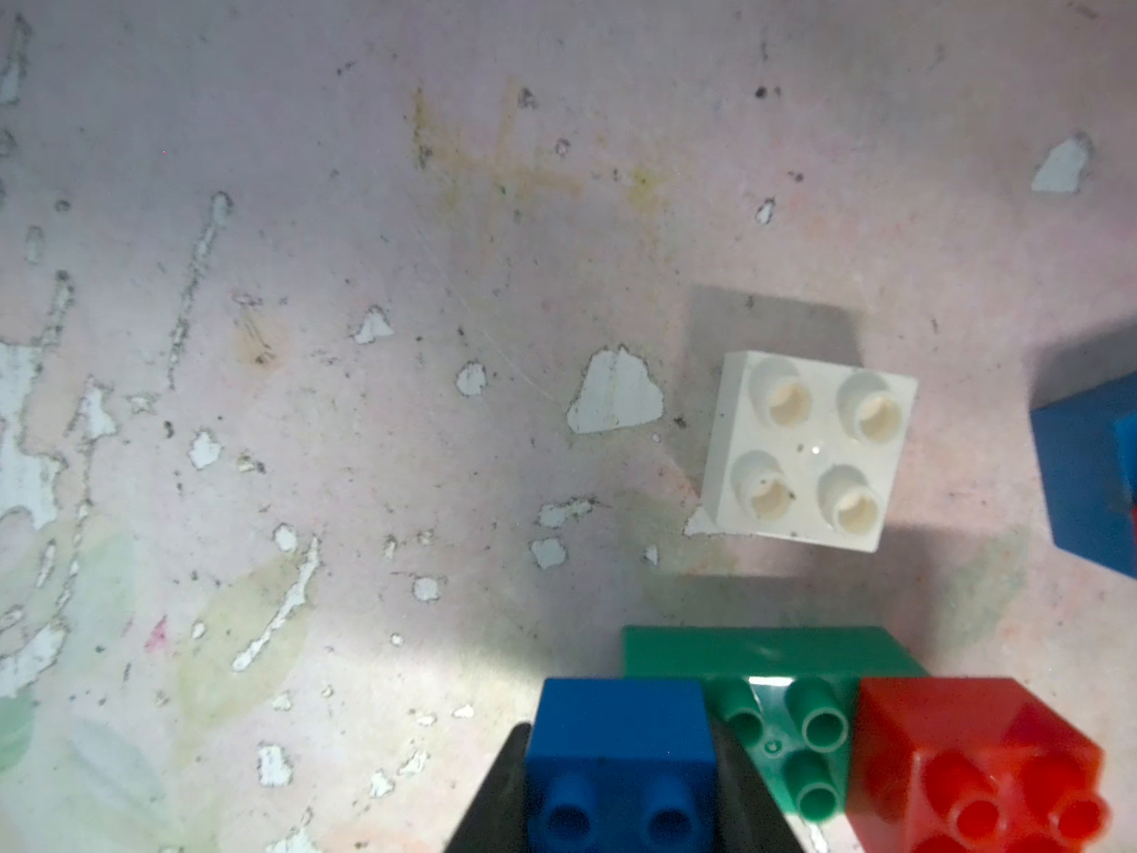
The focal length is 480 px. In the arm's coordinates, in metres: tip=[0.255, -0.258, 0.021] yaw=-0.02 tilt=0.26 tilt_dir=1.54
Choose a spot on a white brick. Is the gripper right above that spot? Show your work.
White brick: at (811, 451)
Spot straight below the gripper: (621, 729)
Offset right in the image ≈ 0.034 m
Offset up in the image ≈ 0.052 m
Image right, in the arm's axes = (cos(yaw), sin(yaw)) = (cos(-0.02), sin(-0.02)) = (1.000, -0.020)
Image up, in the arm's axes = (-sin(yaw), cos(yaw)) = (0.020, 1.000)
Move = offset right * image right + offset up * image up = 0.034 * (1.000, -0.020) + 0.052 * (0.020, 1.000) = (0.035, 0.051) m
Target = tip + move = (0.255, -0.258) + (0.035, 0.051) = (0.290, -0.207) m
Length of the move = sqrt(0.035^2 + 0.051^2) = 0.062 m
Lined up (within 0.02 m)? 0.062 >= 0.02, so no
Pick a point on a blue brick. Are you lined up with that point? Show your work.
Blue brick: at (622, 753)
Spot straight below the gripper: (621, 729)
Offset right in the image ≈ 0.001 m
Offset up in the image ≈ 0.012 m, after correcting for the viewing angle (in raw pixels, the point is below the landing spot)
Image right, in the arm's axes = (cos(yaw), sin(yaw)) = (cos(-0.02), sin(-0.02)) = (1.000, -0.020)
Image up, in the arm's axes = (-sin(yaw), cos(yaw)) = (0.020, 1.000)
Move = offset right * image right + offset up * image up = 0.001 * (1.000, -0.020) + 0.012 * (0.020, 1.000) = (0.001, 0.012) m
Target = tip + move = (0.255, -0.258) + (0.001, 0.012) = (0.256, -0.246) m
Length of the move = sqrt(0.001^2 + 0.012^2) = 0.012 m
Lined up (within 0.02 m)? 0.012 < 0.02, so yes
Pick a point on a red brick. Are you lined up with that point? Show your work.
Red brick: at (974, 760)
Spot straight below the gripper: (621, 729)
Offset right in the image ≈ 0.057 m
Offset up in the image ≈ 0.009 m, after correcting for the viewing angle (in raw pixels, the point is below the landing spot)
Image right, in the arm's axes = (cos(yaw), sin(yaw)) = (cos(-0.02), sin(-0.02)) = (1.000, -0.020)
Image up, in the arm's axes = (-sin(yaw), cos(yaw)) = (0.020, 1.000)
Move = offset right * image right + offset up * image up = 0.057 * (1.000, -0.020) + 0.009 * (0.020, 1.000) = (0.057, 0.008) m
Target = tip + move = (0.255, -0.258) + (0.057, 0.008) = (0.312, -0.250) m
Length of the move = sqrt(0.057^2 + 0.008^2) = 0.058 m
Lined up (within 0.02 m)? 0.058 >= 0.02, so no
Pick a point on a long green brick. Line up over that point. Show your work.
Long green brick: at (765, 649)
Spot straight below the gripper: (621, 729)
Offset right in the image ≈ 0.030 m
Offset up in the image ≈ 0.013 m
Image right, in the arm's axes = (cos(yaw), sin(yaw)) = (cos(-0.02), sin(-0.02)) = (1.000, -0.020)
Image up, in the arm's axes = (-sin(yaw), cos(yaw)) = (0.020, 1.000)
Move = offset right * image right + offset up * image up = 0.030 * (1.000, -0.020) + 0.013 * (0.020, 1.000) = (0.030, 0.012) m
Target = tip + move = (0.255, -0.258) + (0.030, 0.012) = (0.285, -0.246) m
Length of the move = sqrt(0.030^2 + 0.012^2) = 0.032 m
Lined up before the move (within 0.02 m)? 0.032 >= 0.02, so no
